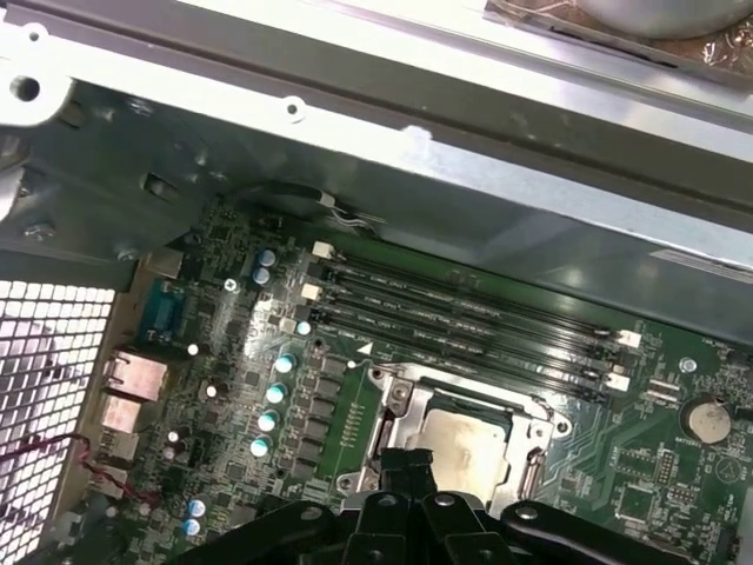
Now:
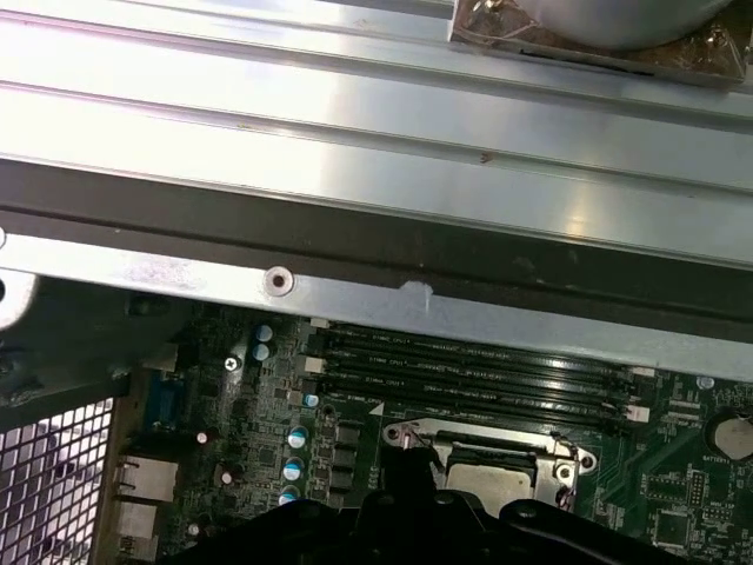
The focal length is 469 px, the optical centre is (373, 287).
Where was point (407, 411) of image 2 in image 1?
[394, 353]
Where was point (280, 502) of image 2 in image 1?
[260, 425]
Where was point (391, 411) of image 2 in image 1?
[378, 351]
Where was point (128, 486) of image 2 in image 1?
[117, 380]
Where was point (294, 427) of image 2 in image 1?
[283, 354]
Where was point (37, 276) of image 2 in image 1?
[73, 80]
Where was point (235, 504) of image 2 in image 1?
[216, 420]
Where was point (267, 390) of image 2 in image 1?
[262, 315]
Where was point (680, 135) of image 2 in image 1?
[696, 129]
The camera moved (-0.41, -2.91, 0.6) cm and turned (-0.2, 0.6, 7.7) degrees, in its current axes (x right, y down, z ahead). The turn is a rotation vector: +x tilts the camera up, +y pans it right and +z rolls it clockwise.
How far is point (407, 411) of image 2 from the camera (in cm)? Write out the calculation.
In image 1: (394, 353)
Lens distortion: small
Without the rotation = (394, 353) rotated by (0.2, -0.6, -7.7) degrees = (398, 348)
Disparity in y = 348 − 411 = -63 px
Pixels from centre = 348 − 287 = 61 px
Depth = (focal length × move down − pixels from centre × move ahead) / disparity = (469 × (-2.91) − 61 × 0.6) / (-63) = (-1364.79 − 36.6) / (-63) = -1401.39 / (-63) = 22.2 cm
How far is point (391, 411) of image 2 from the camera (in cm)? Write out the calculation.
In image 1: (378, 351)
Lens distortion: small
Without the rotation = (378, 351) rotated by (0.2, -0.6, -7.7) degrees = (382, 348)
Disparity in y = 348 − 411 = -63 px
Pixels from centre = 348 − 287 = 61 px
Depth = (focal length × move down − pixels from centre × move ahead) / disparity = (469 × (-2.91) − 61 × 0.6) / (-63) = (-1364.79 − 36.6) / (-63) = -1401.39 / (-63) = 22.2 cm
